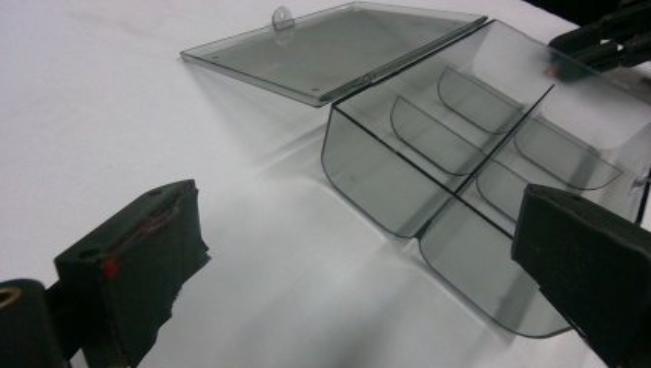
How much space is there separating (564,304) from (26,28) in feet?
0.99

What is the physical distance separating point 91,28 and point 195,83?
90 mm

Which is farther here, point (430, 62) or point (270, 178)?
point (430, 62)

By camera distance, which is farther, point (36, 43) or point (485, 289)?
point (36, 43)

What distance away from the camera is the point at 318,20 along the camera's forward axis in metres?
0.29

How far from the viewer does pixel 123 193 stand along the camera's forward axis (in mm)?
148

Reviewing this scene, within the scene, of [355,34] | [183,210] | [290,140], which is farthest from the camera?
[355,34]

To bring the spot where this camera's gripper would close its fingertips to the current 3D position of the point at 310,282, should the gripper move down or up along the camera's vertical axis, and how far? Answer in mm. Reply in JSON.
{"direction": "down", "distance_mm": 33}

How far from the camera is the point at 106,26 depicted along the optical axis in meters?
0.23

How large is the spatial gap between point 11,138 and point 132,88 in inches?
2.43

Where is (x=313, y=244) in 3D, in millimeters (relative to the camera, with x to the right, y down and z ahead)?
(-5, 27, 150)

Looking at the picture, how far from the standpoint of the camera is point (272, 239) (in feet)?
0.48

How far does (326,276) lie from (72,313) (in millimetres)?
96

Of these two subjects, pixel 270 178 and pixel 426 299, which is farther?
pixel 270 178

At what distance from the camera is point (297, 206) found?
6.34 inches

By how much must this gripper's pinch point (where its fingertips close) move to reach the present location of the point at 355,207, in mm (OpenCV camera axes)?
(5, 4, 53)

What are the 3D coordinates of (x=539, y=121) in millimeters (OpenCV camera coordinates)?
(160, -47, 247)

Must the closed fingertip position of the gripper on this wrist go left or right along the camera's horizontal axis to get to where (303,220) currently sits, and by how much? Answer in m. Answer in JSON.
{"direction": "left", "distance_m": 0.020}

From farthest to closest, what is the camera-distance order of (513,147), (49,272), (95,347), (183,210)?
1. (513,147)
2. (49,272)
3. (183,210)
4. (95,347)

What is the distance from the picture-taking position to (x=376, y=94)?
16.8 centimetres

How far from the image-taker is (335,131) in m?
0.15

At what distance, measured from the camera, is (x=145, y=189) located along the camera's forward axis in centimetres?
15.2

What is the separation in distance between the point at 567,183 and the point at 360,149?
0.496 ft

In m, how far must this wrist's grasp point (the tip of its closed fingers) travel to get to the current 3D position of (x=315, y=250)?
0.04

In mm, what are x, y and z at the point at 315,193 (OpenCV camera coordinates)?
(-5, 5, 168)

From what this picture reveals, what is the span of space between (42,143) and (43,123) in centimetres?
1.4

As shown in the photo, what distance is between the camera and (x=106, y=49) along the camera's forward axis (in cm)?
21.0
